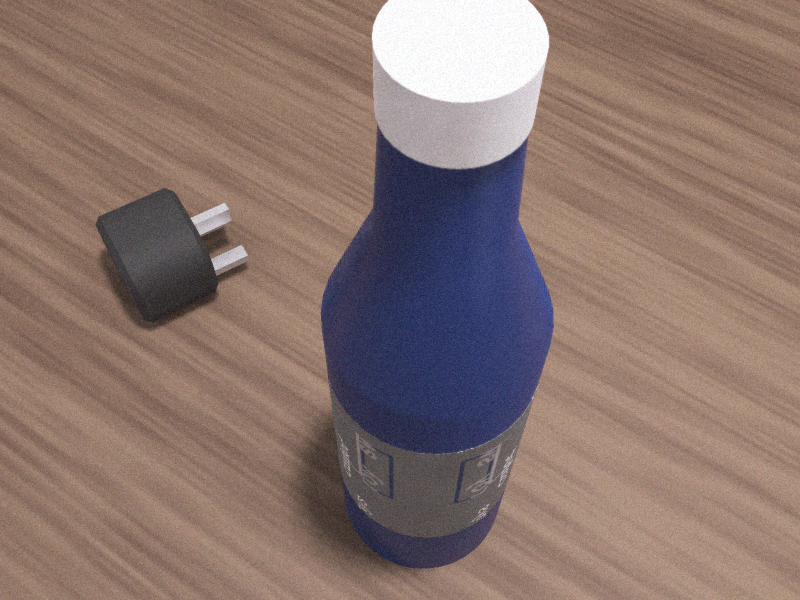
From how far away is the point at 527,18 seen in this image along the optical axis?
15.8 cm

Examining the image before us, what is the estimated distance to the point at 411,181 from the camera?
0.558 feet

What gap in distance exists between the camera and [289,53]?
47.4cm

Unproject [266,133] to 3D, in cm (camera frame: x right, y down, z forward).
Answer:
(-6.5, -8.1, 44.6)

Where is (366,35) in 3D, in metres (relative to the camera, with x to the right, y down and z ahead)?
(-0.018, -0.139, 0.481)

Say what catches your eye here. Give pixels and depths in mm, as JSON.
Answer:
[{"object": "charger", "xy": [166, 252], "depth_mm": 362}]

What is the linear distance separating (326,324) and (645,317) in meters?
0.207

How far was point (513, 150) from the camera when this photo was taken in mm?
164

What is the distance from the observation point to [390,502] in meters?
0.281

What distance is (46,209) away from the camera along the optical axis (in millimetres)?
421

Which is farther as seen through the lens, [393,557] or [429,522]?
[393,557]

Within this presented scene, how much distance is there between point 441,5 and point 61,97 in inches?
13.76

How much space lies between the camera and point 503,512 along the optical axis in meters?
0.350

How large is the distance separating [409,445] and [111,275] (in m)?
0.216

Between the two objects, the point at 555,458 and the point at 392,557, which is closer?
the point at 392,557

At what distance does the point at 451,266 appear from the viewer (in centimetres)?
18.9

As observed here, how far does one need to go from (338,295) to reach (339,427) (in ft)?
0.197
